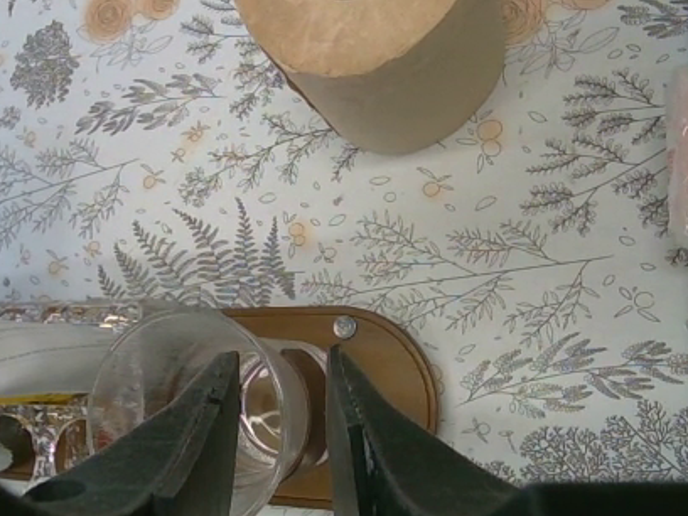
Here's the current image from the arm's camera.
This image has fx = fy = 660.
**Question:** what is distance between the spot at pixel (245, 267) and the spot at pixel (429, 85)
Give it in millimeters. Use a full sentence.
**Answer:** Taking depth into account, the spot at pixel (245, 267) and the spot at pixel (429, 85) are 153 millimeters apart.

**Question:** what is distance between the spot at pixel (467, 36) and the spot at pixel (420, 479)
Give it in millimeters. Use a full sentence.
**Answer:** Taking depth into account, the spot at pixel (467, 36) and the spot at pixel (420, 479) are 245 millimeters apart.

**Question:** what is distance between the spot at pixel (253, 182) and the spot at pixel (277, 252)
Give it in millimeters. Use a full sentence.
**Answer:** Taking depth into account, the spot at pixel (253, 182) and the spot at pixel (277, 252) are 45 millimeters apart.

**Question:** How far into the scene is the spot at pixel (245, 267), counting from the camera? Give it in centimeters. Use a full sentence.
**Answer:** The distance between the lens and the spot at pixel (245, 267) is 38.4 centimeters.

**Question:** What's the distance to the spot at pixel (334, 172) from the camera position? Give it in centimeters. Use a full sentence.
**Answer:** The camera sees the spot at pixel (334, 172) at a depth of 37.6 centimeters.

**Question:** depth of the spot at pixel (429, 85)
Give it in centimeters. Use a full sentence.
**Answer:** Seen from the camera, the spot at pixel (429, 85) lies at a depth of 29.4 centimeters.

